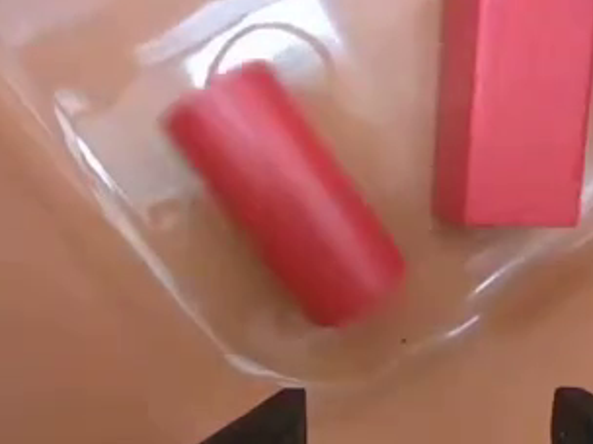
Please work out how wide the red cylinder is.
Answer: 2.7 centimeters
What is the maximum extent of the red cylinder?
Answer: 6.1 centimeters
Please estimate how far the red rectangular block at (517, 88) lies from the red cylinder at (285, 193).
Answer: 5.9 centimeters
